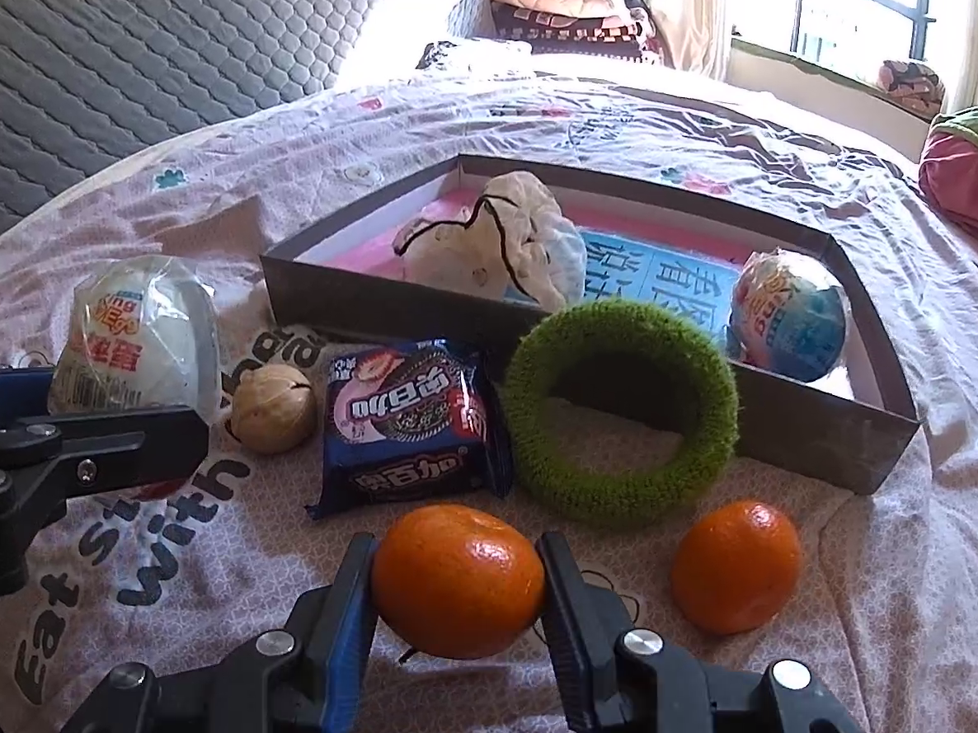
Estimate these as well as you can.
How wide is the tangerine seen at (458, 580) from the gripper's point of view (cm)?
3.5

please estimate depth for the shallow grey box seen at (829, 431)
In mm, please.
148

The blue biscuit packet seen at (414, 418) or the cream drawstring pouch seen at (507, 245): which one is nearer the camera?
blue biscuit packet

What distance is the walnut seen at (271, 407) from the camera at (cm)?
17.0

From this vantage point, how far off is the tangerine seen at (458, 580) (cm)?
9.3

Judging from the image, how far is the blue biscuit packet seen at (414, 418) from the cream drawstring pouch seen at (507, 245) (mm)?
96

